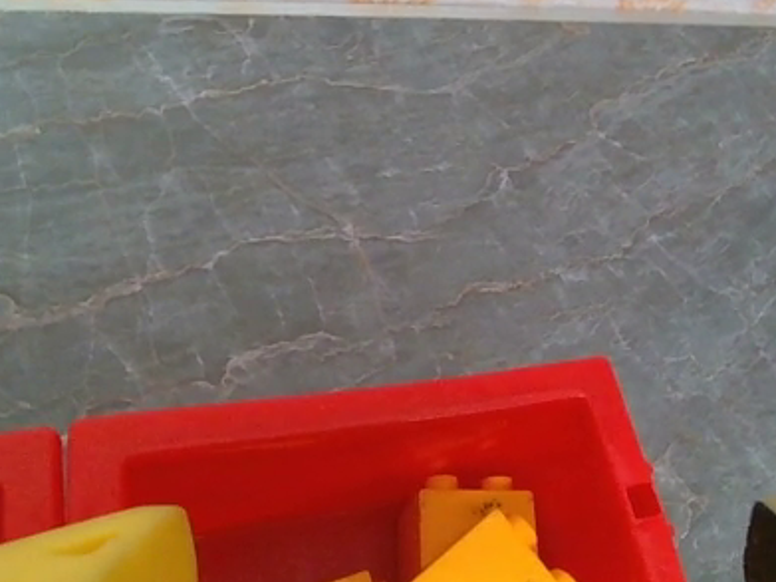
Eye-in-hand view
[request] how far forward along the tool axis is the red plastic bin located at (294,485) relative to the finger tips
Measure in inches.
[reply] 2.8 in
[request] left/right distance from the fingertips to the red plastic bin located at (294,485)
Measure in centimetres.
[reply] left by 4.0 cm
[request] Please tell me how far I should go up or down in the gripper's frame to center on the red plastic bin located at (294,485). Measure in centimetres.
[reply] down by 5.6 cm
